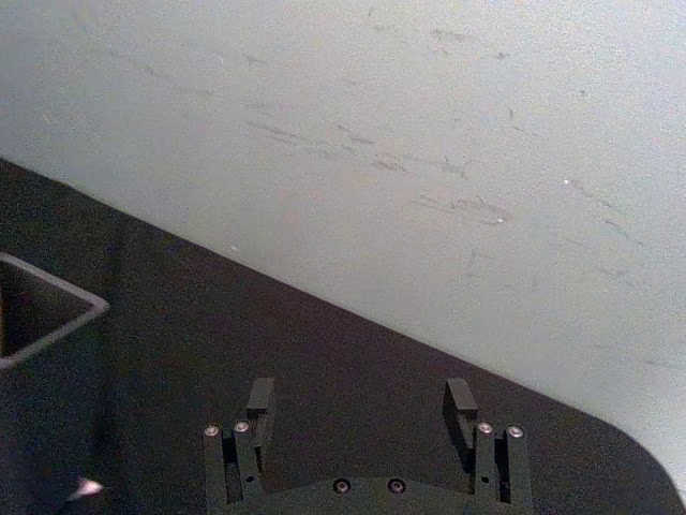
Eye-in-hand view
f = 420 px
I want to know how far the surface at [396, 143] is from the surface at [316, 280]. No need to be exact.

18 cm

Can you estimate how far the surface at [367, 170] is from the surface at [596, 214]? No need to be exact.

21 cm

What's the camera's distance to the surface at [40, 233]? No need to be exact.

44 cm

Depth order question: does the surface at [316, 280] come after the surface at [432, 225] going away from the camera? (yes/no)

Yes

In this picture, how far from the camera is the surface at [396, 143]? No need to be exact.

40 cm

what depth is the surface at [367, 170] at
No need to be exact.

42 cm

